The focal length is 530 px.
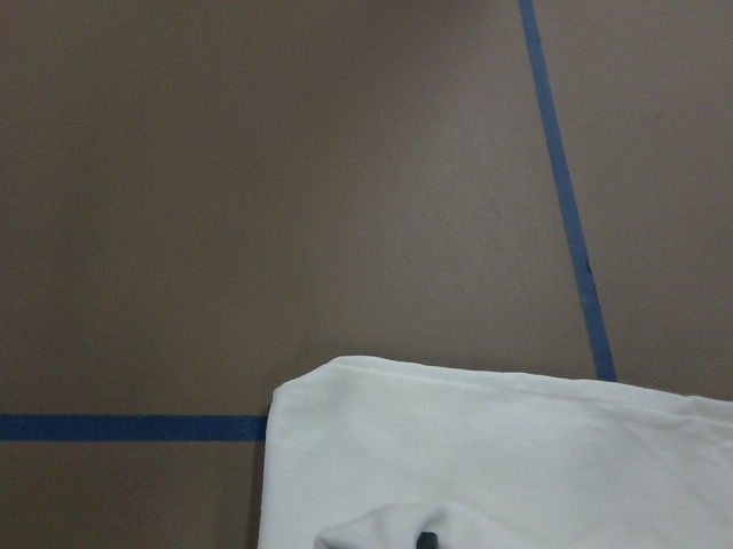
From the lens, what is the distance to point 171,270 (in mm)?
239

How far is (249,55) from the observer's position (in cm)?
29.6

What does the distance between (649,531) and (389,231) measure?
173mm

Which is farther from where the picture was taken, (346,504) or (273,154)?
(273,154)

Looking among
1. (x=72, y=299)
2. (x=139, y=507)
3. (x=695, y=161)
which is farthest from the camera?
(x=695, y=161)

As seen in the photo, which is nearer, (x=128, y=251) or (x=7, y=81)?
(x=128, y=251)

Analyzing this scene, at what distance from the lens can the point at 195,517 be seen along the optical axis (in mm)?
200

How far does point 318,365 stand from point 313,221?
0.236ft

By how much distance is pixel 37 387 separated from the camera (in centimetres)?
21.1

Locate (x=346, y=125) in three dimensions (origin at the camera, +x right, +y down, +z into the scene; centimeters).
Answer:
(-1.1, -8.2, 28.7)

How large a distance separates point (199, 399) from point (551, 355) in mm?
159

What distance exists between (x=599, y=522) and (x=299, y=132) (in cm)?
22.9

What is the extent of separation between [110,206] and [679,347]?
11.15 inches

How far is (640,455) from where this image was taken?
233mm

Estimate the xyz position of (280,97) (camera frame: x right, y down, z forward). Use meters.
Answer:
(-0.047, -0.097, 0.288)

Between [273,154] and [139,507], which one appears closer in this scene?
[139,507]

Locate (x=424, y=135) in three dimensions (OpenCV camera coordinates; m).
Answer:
(0.031, -0.078, 0.292)

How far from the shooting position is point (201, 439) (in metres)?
0.21

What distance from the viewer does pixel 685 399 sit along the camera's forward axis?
0.815 feet

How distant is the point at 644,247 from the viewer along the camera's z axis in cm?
28.6

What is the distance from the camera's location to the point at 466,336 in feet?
0.81

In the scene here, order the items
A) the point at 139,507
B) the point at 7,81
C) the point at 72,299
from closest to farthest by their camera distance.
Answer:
the point at 139,507 → the point at 72,299 → the point at 7,81

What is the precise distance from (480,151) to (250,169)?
125 millimetres
